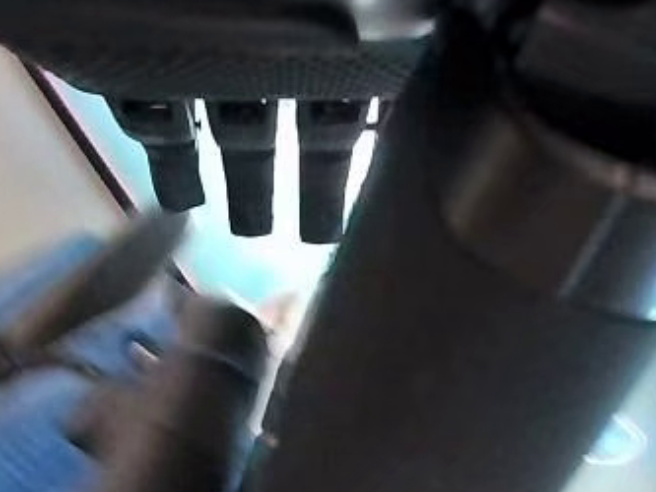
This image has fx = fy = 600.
more distant: the point at 197,304 or the point at 160,449 = point at 197,304
depth at the point at 475,166 (centimeters) = 5
the point at 359,459 distance from lens (centimeters) = 6
the point at 412,187 z-depth (centimeters) = 6
depth at the point at 371,182 (centimeters) = 6
Distance (the point at 412,187, the point at 160,449) (centimeters) = 6
